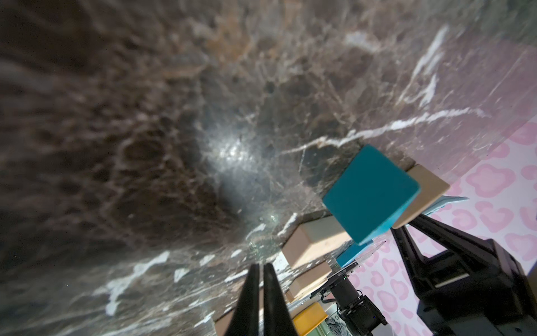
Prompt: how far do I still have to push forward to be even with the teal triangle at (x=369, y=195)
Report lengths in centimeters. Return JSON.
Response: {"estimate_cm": 1.4}

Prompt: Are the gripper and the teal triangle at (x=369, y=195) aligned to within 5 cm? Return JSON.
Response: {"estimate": false}

